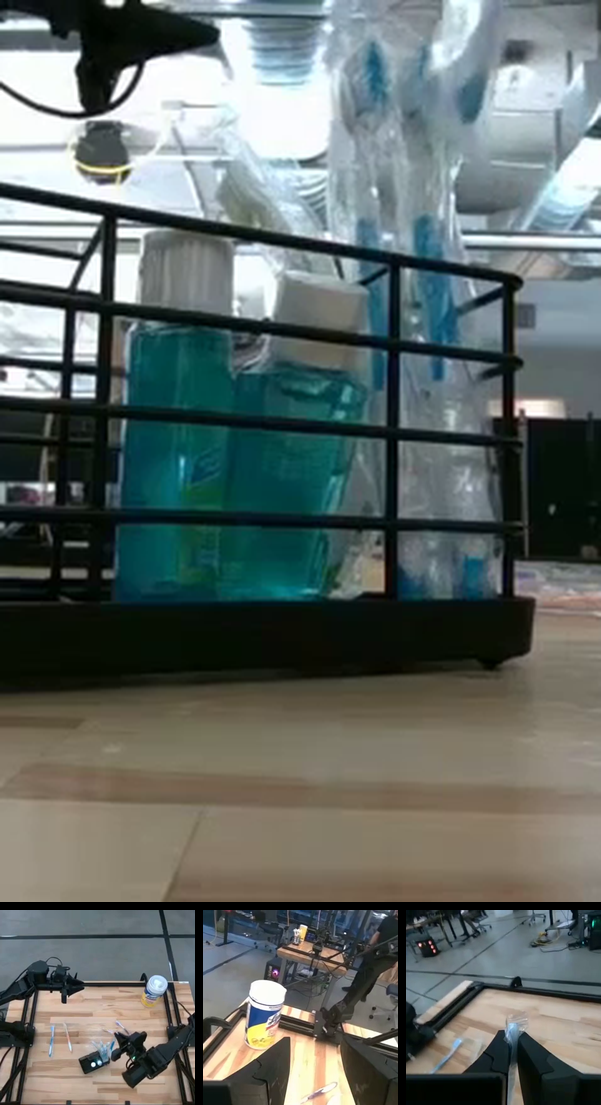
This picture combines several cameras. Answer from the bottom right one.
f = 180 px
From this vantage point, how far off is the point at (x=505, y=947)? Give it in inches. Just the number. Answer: 156.6
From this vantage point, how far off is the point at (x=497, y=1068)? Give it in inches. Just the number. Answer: 2.4
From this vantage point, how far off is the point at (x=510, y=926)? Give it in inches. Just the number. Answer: 210.5
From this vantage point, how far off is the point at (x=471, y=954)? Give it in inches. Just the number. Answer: 165.5
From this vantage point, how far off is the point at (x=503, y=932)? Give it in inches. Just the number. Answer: 196.8
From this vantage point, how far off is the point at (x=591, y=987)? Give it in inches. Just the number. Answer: 81.1
